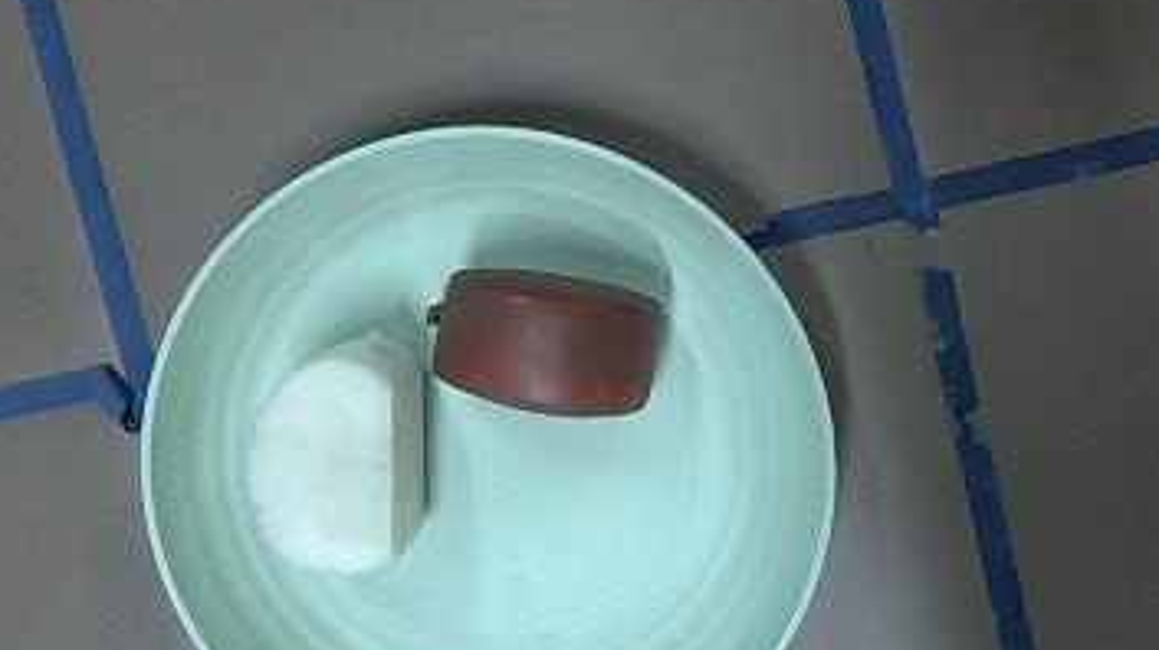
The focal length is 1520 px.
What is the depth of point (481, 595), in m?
0.47
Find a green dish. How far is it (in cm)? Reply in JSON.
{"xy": [609, 572], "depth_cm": 46.5}
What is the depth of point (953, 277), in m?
0.46
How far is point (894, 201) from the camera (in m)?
0.46
